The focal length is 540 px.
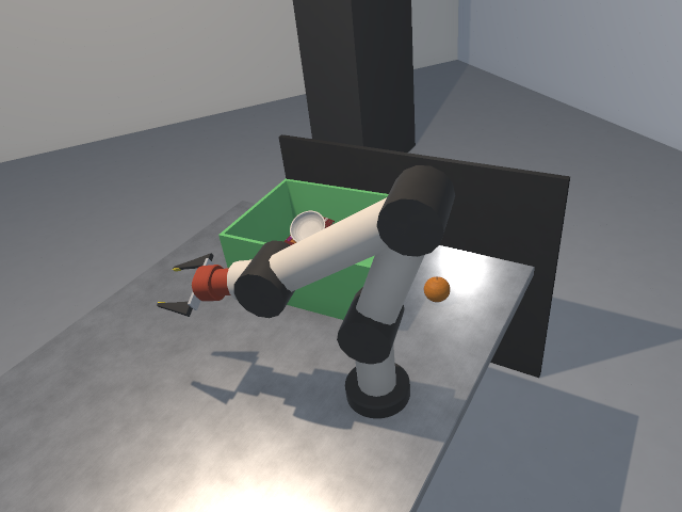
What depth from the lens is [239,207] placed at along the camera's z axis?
5.757 ft

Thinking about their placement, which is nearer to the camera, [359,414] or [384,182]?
[359,414]

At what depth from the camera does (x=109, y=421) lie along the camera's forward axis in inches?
42.46

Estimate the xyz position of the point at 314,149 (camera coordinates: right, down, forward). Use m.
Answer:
(-0.089, -0.360, 1.845)

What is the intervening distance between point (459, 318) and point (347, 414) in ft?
1.16

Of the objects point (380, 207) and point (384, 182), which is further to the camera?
point (384, 182)

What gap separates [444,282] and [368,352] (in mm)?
385

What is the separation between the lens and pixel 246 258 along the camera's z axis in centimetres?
129.5

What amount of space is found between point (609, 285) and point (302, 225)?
1478 millimetres

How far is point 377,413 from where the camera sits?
3.295 ft

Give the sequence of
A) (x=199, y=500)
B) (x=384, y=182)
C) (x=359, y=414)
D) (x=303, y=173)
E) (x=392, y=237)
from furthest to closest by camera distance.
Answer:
(x=303, y=173) → (x=384, y=182) → (x=359, y=414) → (x=199, y=500) → (x=392, y=237)

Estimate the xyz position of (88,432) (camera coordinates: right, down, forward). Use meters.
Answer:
(-0.492, 0.344, 1.062)

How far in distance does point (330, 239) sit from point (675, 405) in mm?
1475

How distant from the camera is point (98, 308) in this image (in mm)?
1388

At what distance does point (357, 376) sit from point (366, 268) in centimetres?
22.7

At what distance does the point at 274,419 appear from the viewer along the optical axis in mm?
1041

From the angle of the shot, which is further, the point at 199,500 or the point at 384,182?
the point at 384,182

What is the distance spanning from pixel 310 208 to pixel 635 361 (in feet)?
4.17

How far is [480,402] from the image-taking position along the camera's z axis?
1813 millimetres

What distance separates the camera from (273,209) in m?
1.47

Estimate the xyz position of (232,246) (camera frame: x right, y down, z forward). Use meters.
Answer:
(-0.257, -0.022, 1.295)

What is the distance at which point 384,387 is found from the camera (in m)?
1.01

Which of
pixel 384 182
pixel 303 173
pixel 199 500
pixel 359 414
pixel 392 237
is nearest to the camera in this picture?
pixel 392 237
